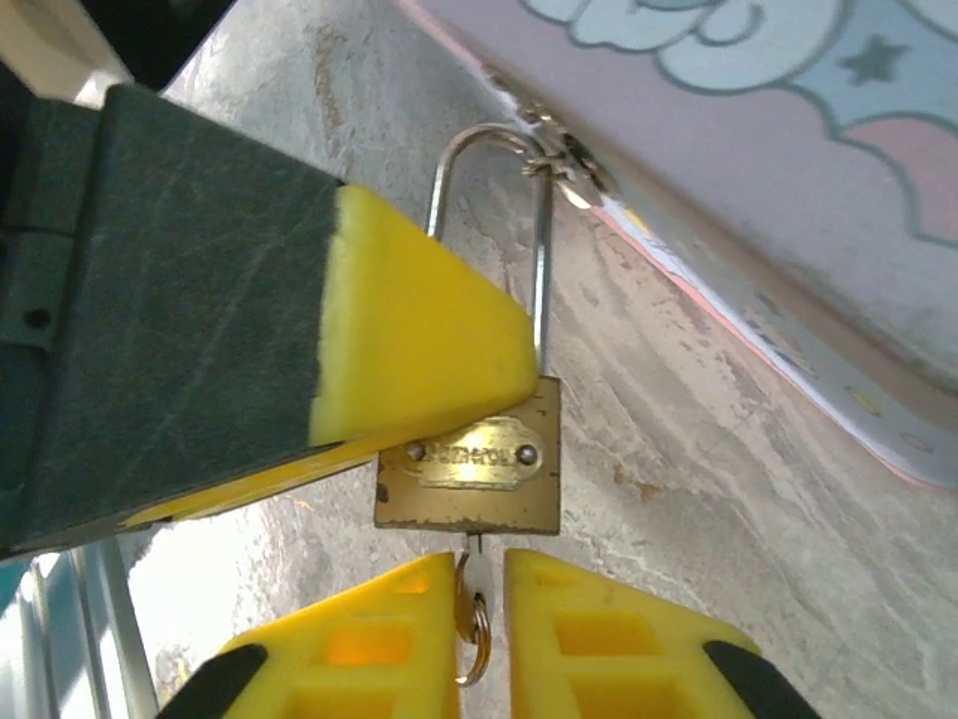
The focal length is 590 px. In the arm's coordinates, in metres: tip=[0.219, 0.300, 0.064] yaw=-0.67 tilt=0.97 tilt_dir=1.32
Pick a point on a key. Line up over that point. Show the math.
Key: pixel (472, 611)
Going straight down, the gripper lands at: (493, 582)
Offset right in the image ≈ -0.004 m
Offset up in the image ≈ -0.005 m
Image right, in the arm's axes = (cos(yaw), sin(yaw)) = (cos(-0.67), sin(-0.67)) = (0.784, -0.621)
Image up, in the arm's axes = (-sin(yaw), cos(yaw)) = (0.621, 0.784)
Move = offset right · image right + offset up · image up = -0.004 · (0.784, -0.621) + (-0.005) · (0.621, 0.784) = (-0.006, -0.001) m
New position = tip + move = (0.219, 0.300) + (-0.006, -0.001) = (0.213, 0.299) m
Length of the move = √((-0.006)² + (-0.001)²) = 0.006 m
Already lined up (within 0.02 m)? 0.006 < 0.02, so yes
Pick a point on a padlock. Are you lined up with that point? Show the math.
Padlock: pixel (470, 457)
Going straight down, the gripper lands at: (493, 582)
Offset right in the image ≈ 0.004 m
Offset up in the image ≈ 0.018 m
Image right, in the arm's axes = (cos(yaw), sin(yaw)) = (cos(-0.67), sin(-0.67)) = (0.784, -0.621)
Image up, in the arm's axes = (-sin(yaw), cos(yaw)) = (0.621, 0.784)
Move = offset right · image right + offset up · image up = 0.004 · (0.784, -0.621) + 0.018 · (0.621, 0.784) = (0.014, 0.012) m
New position = tip + move = (0.219, 0.300) + (0.014, 0.012) = (0.233, 0.312) m
Length of the move = √(0.014² + 0.012²) = 0.018 m
Lined up (within 0.02 m)? 0.018 < 0.02, so yes
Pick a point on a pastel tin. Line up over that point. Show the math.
Pastel tin: pixel (779, 181)
Going straight down, the gripper lands at: (493, 582)
Offset right in the image ≈ 0.053 m
Offset up in the image ≈ 0.036 m
Image right, in the arm's axes = (cos(yaw), sin(yaw)) = (cos(-0.67), sin(-0.67)) = (0.784, -0.621)
Image up, in the arm's axes = (-sin(yaw), cos(yaw)) = (0.621, 0.784)
Move = offset right · image right + offset up · image up = 0.053 · (0.784, -0.621) + 0.036 · (0.621, 0.784) = (0.064, -0.005) m
New position = tip + move = (0.219, 0.300) + (0.064, -0.005) = (0.283, 0.295) m
Length of the move = √(0.064² + (-0.005)²) = 0.064 m
Already lined up (within 0.02 m)? 0.064 ≥ 0.02, so no
